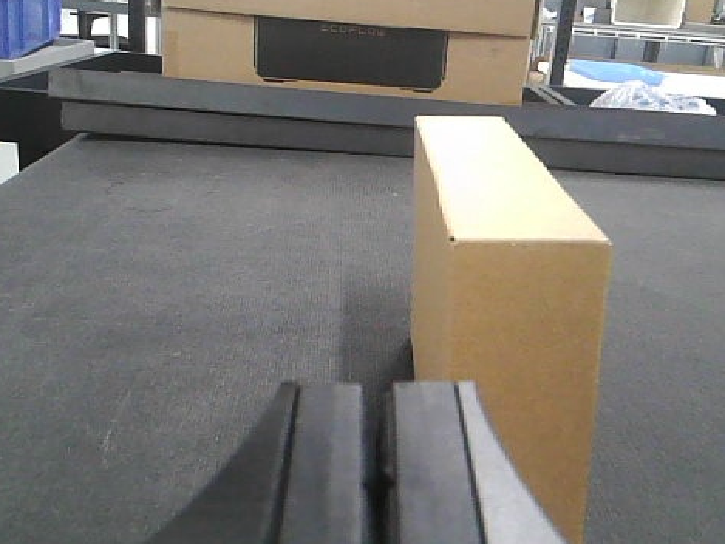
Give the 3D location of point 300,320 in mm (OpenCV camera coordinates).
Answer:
(-43, 34, 527)

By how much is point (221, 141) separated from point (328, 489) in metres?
0.91

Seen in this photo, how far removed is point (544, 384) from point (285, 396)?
0.577 ft

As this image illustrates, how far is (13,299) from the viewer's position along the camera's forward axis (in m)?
0.53

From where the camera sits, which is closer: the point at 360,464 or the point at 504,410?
the point at 360,464

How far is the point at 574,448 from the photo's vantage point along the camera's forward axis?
28.3 centimetres

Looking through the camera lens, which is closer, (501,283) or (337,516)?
(337,516)

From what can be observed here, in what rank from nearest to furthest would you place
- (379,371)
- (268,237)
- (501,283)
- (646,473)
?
(501,283) < (646,473) < (379,371) < (268,237)

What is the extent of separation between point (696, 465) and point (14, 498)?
335 millimetres

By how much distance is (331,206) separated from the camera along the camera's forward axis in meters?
0.77

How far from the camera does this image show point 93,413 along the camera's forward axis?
0.41 meters

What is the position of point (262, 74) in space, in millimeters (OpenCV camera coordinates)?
(-130, -253, 963)

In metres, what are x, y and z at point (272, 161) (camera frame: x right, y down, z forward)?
(-0.110, -0.134, 0.914)

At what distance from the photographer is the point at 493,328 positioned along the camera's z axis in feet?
0.87

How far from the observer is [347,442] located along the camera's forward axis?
0.10m

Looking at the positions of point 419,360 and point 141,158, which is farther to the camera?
point 141,158

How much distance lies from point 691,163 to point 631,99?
806mm

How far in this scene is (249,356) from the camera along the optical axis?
47.7cm

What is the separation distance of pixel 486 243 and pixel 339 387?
148 mm

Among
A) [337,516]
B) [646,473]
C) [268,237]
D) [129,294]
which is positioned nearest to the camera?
[337,516]

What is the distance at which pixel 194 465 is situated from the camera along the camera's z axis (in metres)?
0.38

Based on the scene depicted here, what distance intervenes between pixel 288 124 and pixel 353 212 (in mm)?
256

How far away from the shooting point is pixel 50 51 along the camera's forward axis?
1.75 m
